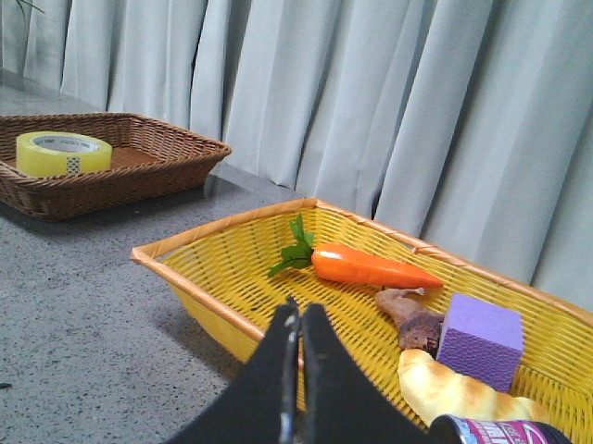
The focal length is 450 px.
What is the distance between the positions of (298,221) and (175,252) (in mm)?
174

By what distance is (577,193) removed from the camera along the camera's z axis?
60.1 centimetres

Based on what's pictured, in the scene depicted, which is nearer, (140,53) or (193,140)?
(193,140)

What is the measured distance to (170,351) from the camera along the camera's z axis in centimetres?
36.7

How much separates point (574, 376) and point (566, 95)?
13.30 inches

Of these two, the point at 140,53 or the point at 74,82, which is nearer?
the point at 140,53

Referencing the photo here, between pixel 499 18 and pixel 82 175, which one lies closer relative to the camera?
pixel 82 175

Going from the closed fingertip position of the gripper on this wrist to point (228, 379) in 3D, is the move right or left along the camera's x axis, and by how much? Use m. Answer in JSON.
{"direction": "left", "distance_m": 0.056}

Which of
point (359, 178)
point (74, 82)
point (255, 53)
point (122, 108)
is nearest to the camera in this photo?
point (359, 178)

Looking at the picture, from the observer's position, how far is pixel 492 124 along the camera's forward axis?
24.73 inches

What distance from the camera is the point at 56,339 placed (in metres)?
0.355

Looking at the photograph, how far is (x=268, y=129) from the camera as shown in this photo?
80.6 cm

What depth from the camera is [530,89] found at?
22.72 inches

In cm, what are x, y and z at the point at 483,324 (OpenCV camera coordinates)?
(15.4, 9.4, 38.4)

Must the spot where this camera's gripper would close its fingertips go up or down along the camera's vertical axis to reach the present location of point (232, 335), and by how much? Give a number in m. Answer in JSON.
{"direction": "down", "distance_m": 0.060}

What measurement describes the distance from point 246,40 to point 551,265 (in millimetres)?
603

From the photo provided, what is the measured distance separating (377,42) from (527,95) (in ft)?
0.704

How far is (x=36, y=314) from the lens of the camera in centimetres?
37.5

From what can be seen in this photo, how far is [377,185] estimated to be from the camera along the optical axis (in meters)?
0.713

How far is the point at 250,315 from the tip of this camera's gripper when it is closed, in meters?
0.315

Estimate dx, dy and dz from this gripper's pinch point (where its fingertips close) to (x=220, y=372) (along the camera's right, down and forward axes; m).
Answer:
(-0.063, 0.094, 0.241)

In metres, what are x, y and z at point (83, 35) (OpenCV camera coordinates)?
(-0.490, -0.401, 1.037)

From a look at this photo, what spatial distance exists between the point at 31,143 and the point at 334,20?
1.570 ft

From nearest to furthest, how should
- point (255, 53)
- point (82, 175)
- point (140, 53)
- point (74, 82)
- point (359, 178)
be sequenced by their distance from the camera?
point (82, 175), point (359, 178), point (255, 53), point (140, 53), point (74, 82)

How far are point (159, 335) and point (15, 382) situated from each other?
0.349ft

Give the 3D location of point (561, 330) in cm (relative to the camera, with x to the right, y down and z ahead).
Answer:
(24.7, 11.2, 43.2)

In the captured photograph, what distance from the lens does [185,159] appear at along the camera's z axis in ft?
2.046
